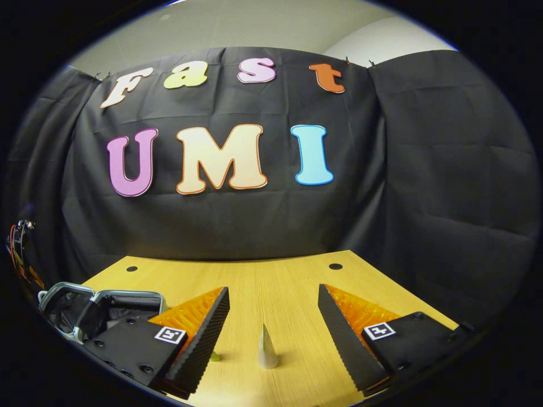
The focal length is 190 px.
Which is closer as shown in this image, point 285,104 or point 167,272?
point 167,272

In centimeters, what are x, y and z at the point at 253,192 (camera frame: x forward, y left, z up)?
(71.7, 7.3, 5.0)

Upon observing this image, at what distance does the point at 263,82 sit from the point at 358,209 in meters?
0.858

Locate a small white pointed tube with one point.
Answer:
(266,353)

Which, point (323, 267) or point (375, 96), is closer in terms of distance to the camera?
point (323, 267)

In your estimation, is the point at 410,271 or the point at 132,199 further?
the point at 410,271

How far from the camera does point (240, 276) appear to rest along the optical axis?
0.616 metres

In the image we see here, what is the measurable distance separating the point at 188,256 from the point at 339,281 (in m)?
0.628

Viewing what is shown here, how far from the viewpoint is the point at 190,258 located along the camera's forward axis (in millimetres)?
713

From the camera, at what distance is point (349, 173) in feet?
2.565

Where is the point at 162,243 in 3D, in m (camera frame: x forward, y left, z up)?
(0.679, 0.485, -0.198)

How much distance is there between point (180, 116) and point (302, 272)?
0.894 metres

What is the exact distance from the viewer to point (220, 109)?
0.672 meters

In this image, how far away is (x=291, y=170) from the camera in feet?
2.433

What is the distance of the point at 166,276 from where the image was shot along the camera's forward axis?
56.4 cm

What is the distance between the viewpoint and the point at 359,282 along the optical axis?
1.690 ft

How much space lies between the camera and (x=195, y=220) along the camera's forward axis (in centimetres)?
68.7

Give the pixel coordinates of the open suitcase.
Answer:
[80, 308]

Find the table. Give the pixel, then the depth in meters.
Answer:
(273, 282), 0.571 meters

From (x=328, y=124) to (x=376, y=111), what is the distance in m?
0.403
